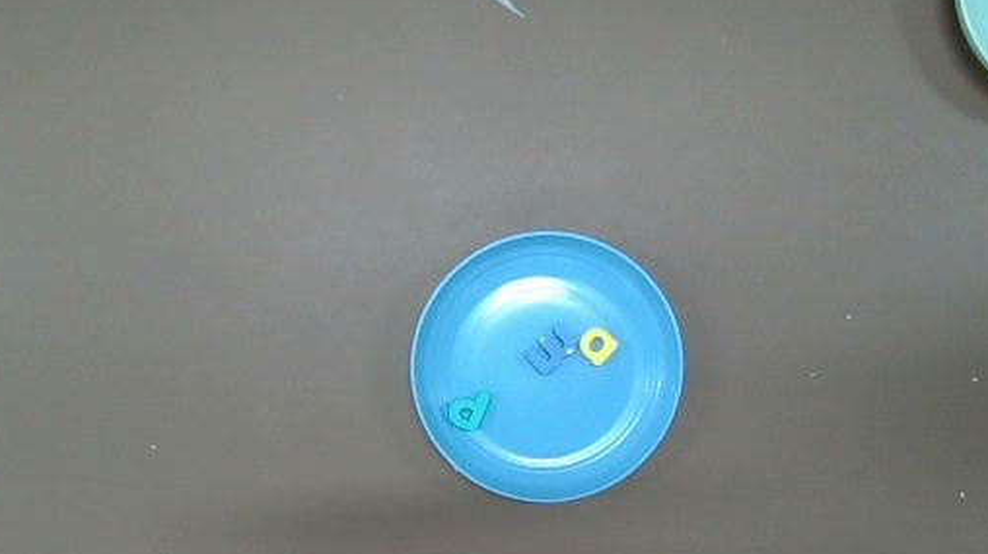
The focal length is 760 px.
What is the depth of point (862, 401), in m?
0.568
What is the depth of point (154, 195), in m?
0.569
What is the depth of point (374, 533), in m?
0.582
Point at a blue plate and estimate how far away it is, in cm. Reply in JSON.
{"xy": [545, 364], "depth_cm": 56.1}
